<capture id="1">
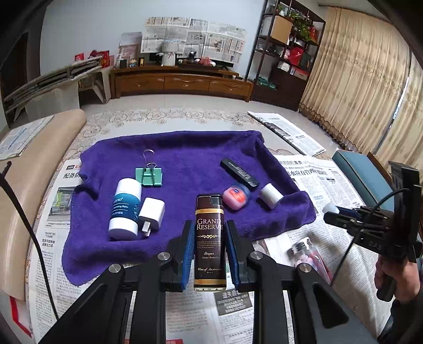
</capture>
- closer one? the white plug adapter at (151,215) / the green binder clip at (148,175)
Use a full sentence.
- Out of the white plug adapter at (151,215) and the green binder clip at (148,175), closest to the camera is the white plug adapter.
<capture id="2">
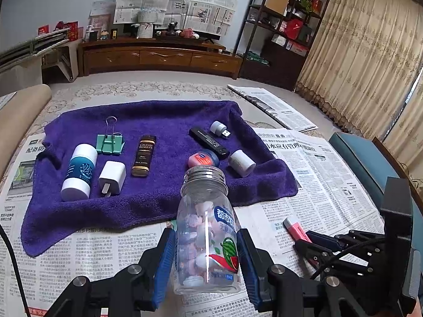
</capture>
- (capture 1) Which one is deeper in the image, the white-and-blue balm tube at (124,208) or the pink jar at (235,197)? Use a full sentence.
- Of the pink jar at (235,197) and the white-and-blue balm tube at (124,208), the one farther from the camera is the pink jar.
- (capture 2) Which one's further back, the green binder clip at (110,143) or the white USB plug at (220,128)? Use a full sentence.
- Between the green binder clip at (110,143) and the white USB plug at (220,128), the object deeper in the scene is the white USB plug.
